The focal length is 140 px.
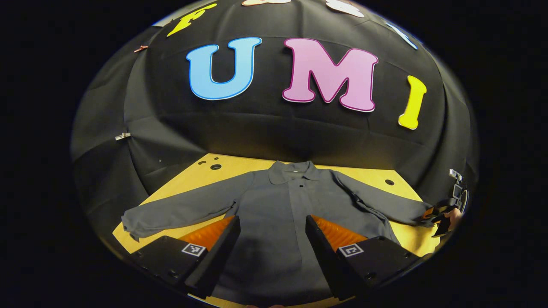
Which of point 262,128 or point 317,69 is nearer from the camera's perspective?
point 317,69

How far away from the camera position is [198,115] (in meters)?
0.531

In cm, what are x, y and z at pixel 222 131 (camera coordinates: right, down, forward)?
(-23.3, -13.2, 58.1)

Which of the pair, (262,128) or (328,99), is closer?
(328,99)

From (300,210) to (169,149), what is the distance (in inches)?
29.82

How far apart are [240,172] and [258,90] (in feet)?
1.253

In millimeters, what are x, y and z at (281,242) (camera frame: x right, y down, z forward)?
(18, 208, 240)

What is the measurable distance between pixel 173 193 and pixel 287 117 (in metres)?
0.546

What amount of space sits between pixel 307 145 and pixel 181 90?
642 mm

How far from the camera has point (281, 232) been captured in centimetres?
26.7

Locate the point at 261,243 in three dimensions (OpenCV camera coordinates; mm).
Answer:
(-26, 210, 238)

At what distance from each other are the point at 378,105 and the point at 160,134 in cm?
106.4

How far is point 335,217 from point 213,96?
624 millimetres

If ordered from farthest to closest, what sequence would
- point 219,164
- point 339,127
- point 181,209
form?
point 219,164 > point 339,127 > point 181,209

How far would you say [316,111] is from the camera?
459 millimetres

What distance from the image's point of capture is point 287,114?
1.588 feet

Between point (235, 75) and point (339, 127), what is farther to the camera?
point (339, 127)

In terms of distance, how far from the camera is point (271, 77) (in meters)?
0.401

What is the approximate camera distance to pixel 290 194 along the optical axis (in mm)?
431

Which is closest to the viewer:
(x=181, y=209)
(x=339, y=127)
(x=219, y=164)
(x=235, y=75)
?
(x=181, y=209)

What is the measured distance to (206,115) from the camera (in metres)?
0.527

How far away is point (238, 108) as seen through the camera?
19.30 inches

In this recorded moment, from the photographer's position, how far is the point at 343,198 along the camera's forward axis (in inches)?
15.22
